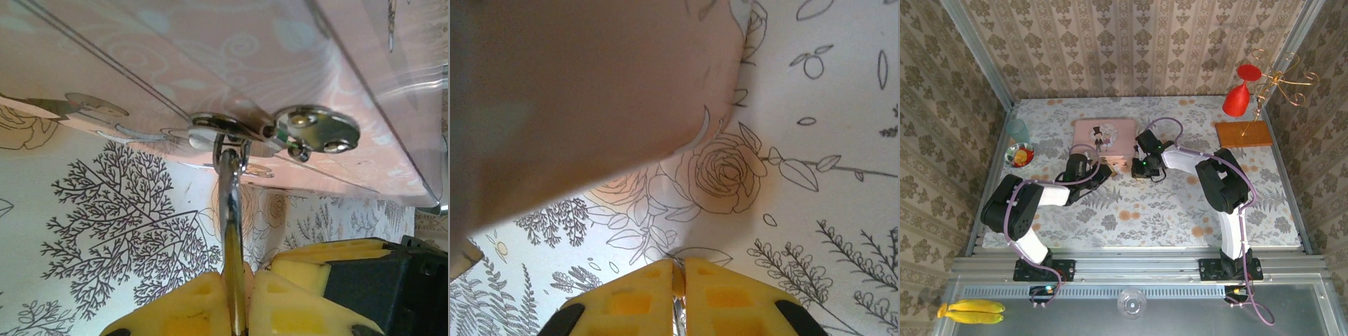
Q: Tell me the depth offset from the padlock seen at [230, 223] to the spot at pixel [151, 148].
A: 1.4 inches.
Q: Estimate the distance from the camera to the spot at pixel [122, 303].
A: 4.4 inches.
Q: How far away does the spot at pixel [217, 305] sit from the point where this was shot?
A: 2.8 inches.
Q: How distant is the padlock seen at [230, 223] from the spot at pixel [88, 219]?
A: 2.1 inches.
Q: Can you tell how far the spot at pixel [0, 319] is from the camera?
A: 3.3 inches.
Q: is the spot at pixel [206, 199] behind the spot at pixel [250, 321] depth-wise
(yes/no)
A: Yes.
